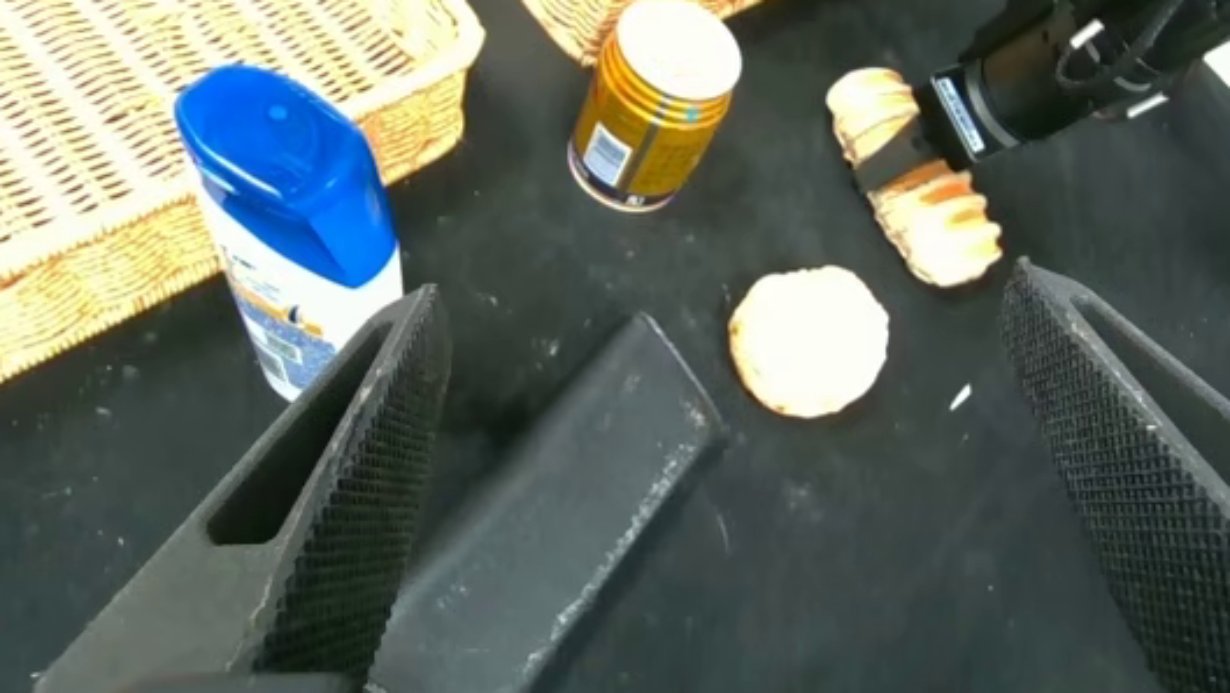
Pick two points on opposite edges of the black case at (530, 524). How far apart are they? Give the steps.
Real size ≈ 6.0 cm
Endpoints: (484, 491), (609, 580)
Apparent size = √((609 − 484)² + (580 − 491)²) = 153 px
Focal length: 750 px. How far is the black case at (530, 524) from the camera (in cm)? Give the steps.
Depth = focal length × real size ÷ apparent size = 750 × 6.0 ÷ 153 = 29.4 cm
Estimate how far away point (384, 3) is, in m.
0.37
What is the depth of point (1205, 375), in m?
0.50
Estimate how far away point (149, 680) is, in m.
0.06
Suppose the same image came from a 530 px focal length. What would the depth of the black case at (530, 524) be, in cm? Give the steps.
Depth = focal length × real size ÷ apparent size = 530 × 6.0 ÷ 153 = 20.8 cm
